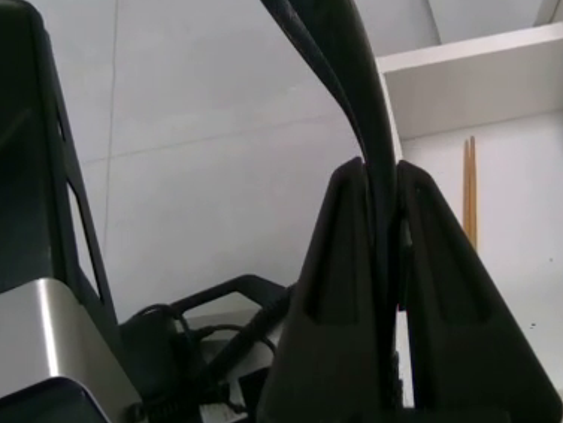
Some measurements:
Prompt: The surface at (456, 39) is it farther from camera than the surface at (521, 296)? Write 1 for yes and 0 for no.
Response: 1

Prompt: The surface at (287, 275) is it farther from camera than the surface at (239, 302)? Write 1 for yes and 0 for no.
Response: 1

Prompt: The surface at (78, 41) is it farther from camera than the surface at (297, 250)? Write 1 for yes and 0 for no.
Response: 1

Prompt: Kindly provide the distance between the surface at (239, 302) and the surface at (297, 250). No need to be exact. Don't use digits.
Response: ten inches

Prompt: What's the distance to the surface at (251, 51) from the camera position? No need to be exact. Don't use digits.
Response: forty-three inches

